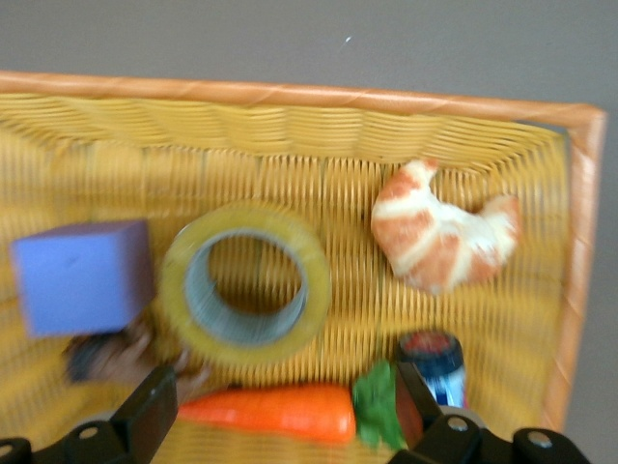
In the camera's image, would moving the tape located at (222, 333) straight to the right head it toward the purple cube located at (84, 275)?
Answer:
No
Looking through the camera, which side of the purple cube located at (84, 275) does the tape located at (222, 333) sit on, left or right?
Answer:
Right
If only the right half of the picture were blacked out, would the brown basket located at (98, 149) be mostly blacked out too?
Answer:
No
